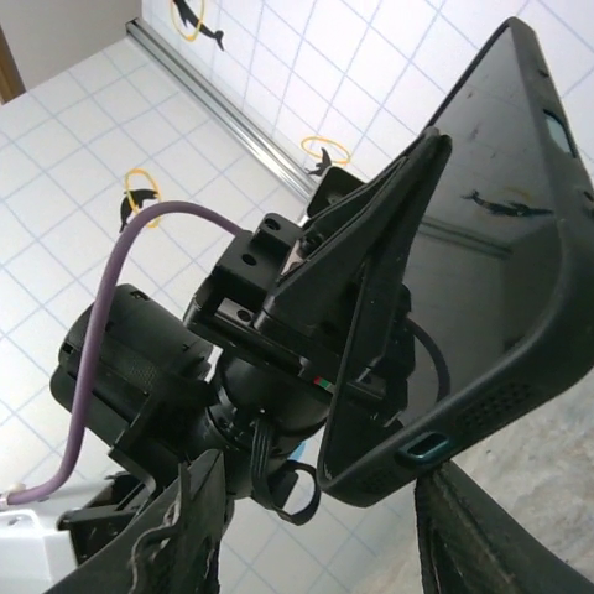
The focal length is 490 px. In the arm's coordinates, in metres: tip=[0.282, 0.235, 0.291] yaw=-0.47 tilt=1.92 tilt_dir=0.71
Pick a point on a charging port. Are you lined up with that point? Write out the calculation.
Charging port: pixel (425, 448)
Going straight down, the gripper lands at: (329, 481)
Offset right in the picture ≈ 0.018 m
Offset up in the picture ≈ -0.018 m (measured in the arm's xy plane; from this camera angle, the point appears above the landing spot)
Picture right, in the arm's axes = (cos(yaw), sin(yaw)) = (cos(-0.47), sin(-0.47)) = (0.892, -0.453)
Picture up, in the arm's axes = (-sin(yaw), cos(yaw)) = (0.453, 0.892)
Move = offset right * picture right + offset up * picture up = 0.018 * (0.892, -0.453) + (-0.018) * (0.453, 0.892) = (0.008, -0.024) m
Target = tip + move = (0.282, 0.235) + (0.008, -0.024) = (0.290, 0.211) m
Distance to move = sqrt(0.008^2 + (-0.024)^2) = 0.025 m
Lined up (within 0.02 m)? 0.025 >= 0.02, so no
